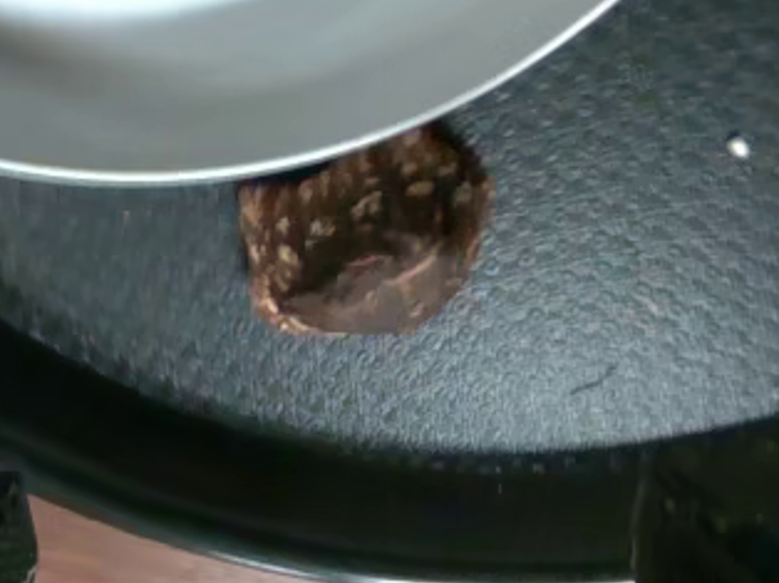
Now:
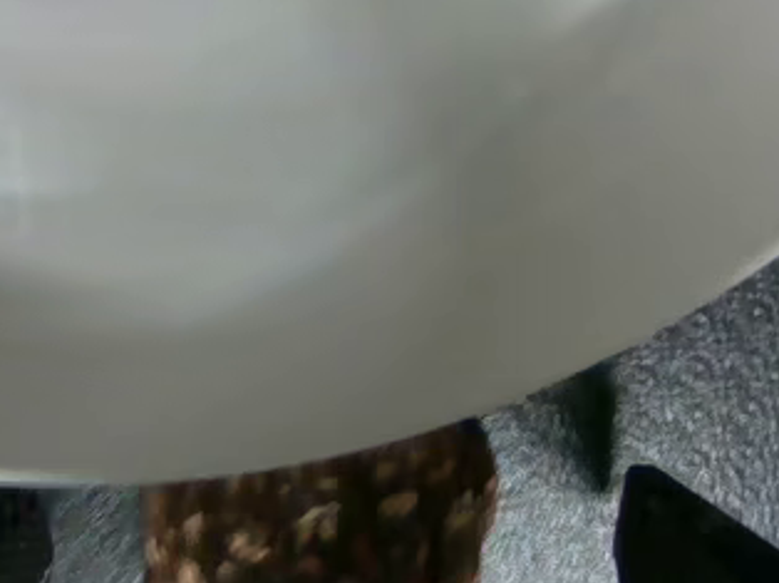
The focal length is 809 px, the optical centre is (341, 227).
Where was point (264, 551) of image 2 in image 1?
[332, 228]
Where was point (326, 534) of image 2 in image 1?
[373, 210]
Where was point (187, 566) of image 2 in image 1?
[282, 249]
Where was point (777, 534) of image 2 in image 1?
[697, 216]
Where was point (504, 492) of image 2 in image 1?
[495, 201]
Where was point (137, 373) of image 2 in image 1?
[237, 116]
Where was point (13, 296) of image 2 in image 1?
[146, 76]
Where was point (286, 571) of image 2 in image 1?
[349, 234]
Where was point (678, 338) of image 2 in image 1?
[609, 71]
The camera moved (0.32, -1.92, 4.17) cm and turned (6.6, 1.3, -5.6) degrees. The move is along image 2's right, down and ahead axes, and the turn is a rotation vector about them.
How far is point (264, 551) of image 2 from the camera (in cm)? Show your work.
In image 1: (332, 228)
Lens distortion: small
Without the rotation = (332, 228) rotated by (-6.6, -1.3, 5.6) degrees = (309, 320)
Disparity in y = 320 - 551 = -231 px
Pixels from centre = 320 - 227 = 93 px
Depth = (focal length × move down - pixels from centre × move ahead) / disparity = (809 × (-1.92) - 93 × 4.17) / (-231) = (-1553.28 - 387.81) / (-231) = -1941.09 / (-231) = 8.4 cm
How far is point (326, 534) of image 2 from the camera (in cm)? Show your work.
In image 1: (373, 210)
Lens distortion: small
Without the rotation = (373, 210) rotated by (-6.6, -1.3, 5.6) degrees = (352, 306)
Disparity in y = 306 - 534 = -228 px
Pixels from centre = 306 - 227 = 79 px
Depth = (focal length × move down - pixels from centre × move ahead) / disparity = (809 × (-1.92) - 79 × 4.17) / (-228) = (-1553.28 - 329.43) / (-228) = -1882.71 / (-228) = 8.3 cm
